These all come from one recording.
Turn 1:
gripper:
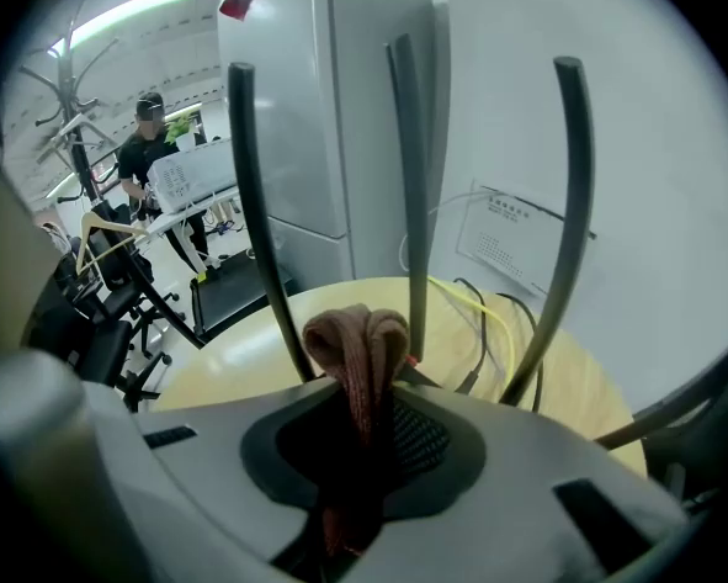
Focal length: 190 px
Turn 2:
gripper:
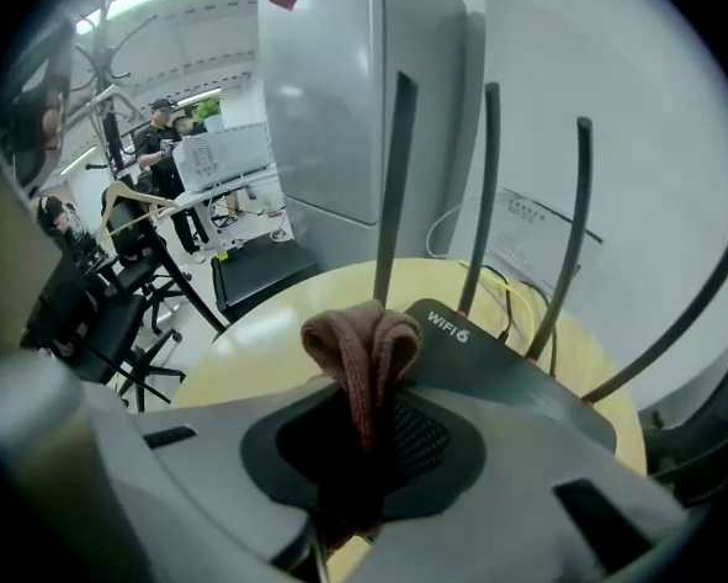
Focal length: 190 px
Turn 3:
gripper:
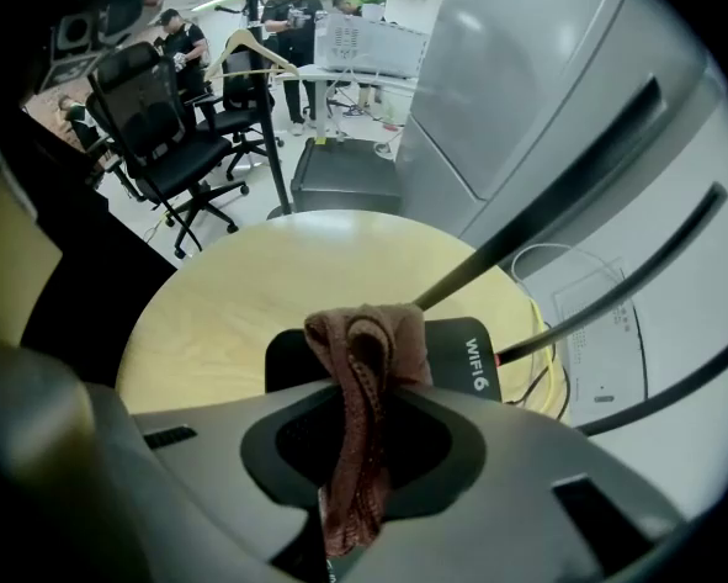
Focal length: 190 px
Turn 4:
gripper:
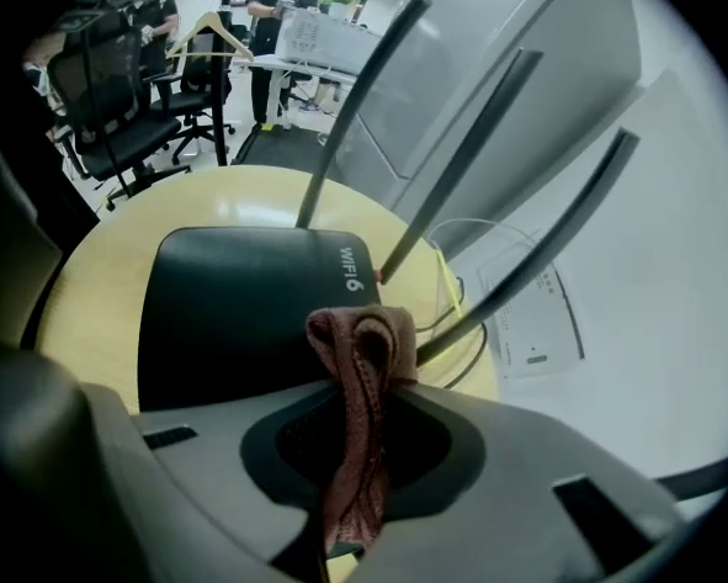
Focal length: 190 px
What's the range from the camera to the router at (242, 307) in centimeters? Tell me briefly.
Roughly 12.0 centimetres from the viewpoint.
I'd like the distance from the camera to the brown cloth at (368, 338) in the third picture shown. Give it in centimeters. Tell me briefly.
Approximately 9.2 centimetres.
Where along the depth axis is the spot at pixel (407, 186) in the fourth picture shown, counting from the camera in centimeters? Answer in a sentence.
Its depth is about 42.7 centimetres.
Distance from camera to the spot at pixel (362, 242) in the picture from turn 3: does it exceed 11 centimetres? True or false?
True.
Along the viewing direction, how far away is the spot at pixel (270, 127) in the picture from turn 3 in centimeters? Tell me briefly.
Close to 53.9 centimetres.
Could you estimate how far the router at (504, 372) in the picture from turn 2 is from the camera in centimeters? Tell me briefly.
11.7 centimetres, roughly.
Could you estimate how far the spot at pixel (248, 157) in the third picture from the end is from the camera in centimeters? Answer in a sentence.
The camera is 71.2 centimetres from the spot at pixel (248, 157) in the third picture from the end.
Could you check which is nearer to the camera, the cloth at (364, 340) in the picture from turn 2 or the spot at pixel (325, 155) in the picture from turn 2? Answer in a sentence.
Pretty sure it's the cloth at (364, 340) in the picture from turn 2.
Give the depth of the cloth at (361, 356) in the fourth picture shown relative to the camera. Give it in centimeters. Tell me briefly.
Around 9.1 centimetres.
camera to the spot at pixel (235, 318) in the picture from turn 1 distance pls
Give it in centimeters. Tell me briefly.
54.6 centimetres.
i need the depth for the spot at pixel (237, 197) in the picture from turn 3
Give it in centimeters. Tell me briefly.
Approximately 113.3 centimetres.
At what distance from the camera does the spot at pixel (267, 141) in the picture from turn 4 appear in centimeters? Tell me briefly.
Approximately 57.0 centimetres.
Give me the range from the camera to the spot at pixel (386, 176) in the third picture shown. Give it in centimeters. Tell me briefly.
Close to 61.7 centimetres.
